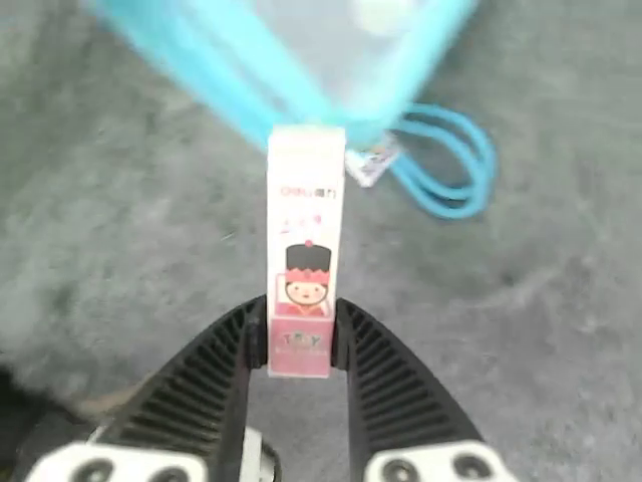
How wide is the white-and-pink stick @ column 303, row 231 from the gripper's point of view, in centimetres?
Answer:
Just about 1.7cm.
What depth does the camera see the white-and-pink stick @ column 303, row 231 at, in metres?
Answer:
The white-and-pink stick @ column 303, row 231 sits about 0.110m away.
